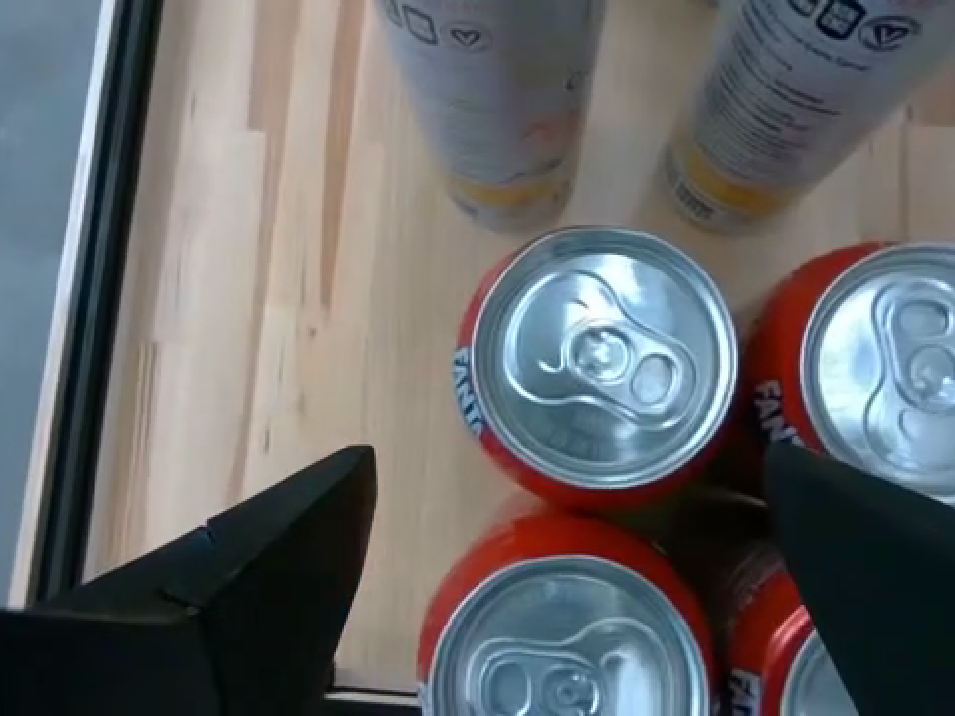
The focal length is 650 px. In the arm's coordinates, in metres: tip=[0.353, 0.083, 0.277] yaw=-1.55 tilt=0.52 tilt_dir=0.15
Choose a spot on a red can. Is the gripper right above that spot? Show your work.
Red can: at (564, 609)
Spot straight below the gripper: (576, 475)
Gap right in the image ≈ -0.003 m
Gap up in the image ≈ -0.026 m
Image right, in the arm's axes = (cos(yaw), sin(yaw)) = (cos(-1.55), sin(-1.55)) = (0.021, -1.000)
Image up, in the arm's axes = (-sin(yaw), cos(yaw)) = (1.000, 0.021)
Move = gap right · image right + gap up · image up = -0.003 · (0.021, -1.000) + (-0.026) · (1.000, 0.021) = (-0.026, 0.002) m
Goal = tip + move = (0.353, 0.083) + (-0.026, 0.002) = (0.327, 0.085) m
Distance to move = √((-0.026)² + 0.002²) = 0.026 m
Lined up (within 0.02 m)? 0.026 ≥ 0.02, so no
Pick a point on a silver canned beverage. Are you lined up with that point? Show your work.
Silver canned beverage: at (908, 364)
Spot straight below the gripper: (576, 475)
Gap right in the image ≈ 0.067 m
Gap up in the image ≈ 0.021 m
Image right, in the arm's axes = (cos(yaw), sin(yaw)) = (cos(-1.55), sin(-1.55)) = (0.021, -1.000)
Image up, in the arm's axes = (-sin(yaw), cos(yaw)) = (1.000, 0.021)
Move = gap right · image right + gap up · image up = 0.067 · (0.021, -1.000) + 0.021 · (1.000, 0.021) = (0.022, -0.067) m
Goal = tip + move = (0.353, 0.083) + (0.022, -0.067) = (0.375, 0.016) m
Distance to move = √(0.022² + (-0.067)²) = 0.071 m
Lined up (within 0.02 m)? 0.071 ≥ 0.02, so no
